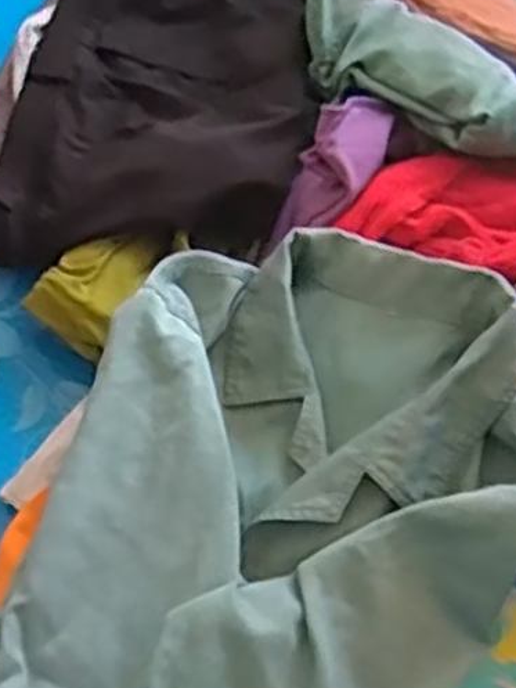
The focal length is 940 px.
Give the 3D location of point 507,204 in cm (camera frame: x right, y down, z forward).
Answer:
(18.0, -9.6, 74.7)

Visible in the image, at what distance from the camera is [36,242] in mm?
796

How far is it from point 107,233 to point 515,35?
1.136 feet

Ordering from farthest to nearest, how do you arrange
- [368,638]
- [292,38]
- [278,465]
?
[292,38] → [278,465] → [368,638]

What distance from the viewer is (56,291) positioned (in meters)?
0.753

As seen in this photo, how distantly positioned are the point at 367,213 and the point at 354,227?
0.045ft

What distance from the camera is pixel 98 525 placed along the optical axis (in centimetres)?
62.1

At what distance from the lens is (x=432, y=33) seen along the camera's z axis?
2.662ft

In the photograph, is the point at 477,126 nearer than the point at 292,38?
Yes

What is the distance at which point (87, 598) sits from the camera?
1.994 feet

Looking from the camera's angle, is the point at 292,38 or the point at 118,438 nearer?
the point at 118,438

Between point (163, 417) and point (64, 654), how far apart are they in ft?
0.575

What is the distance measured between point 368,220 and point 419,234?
0.038m

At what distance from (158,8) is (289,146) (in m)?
0.230

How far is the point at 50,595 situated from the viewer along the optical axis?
599 mm

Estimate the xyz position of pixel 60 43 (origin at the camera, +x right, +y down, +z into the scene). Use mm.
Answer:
(-186, -270, 928)

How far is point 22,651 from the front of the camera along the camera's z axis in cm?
58.6

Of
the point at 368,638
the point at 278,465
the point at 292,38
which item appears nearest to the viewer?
the point at 368,638

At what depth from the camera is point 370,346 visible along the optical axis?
0.692 metres

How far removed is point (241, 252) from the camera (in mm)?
801

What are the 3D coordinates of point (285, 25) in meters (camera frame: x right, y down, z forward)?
(0.020, -0.273, 0.914)

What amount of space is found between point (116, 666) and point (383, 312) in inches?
12.18

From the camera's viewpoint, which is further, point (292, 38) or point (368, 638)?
point (292, 38)
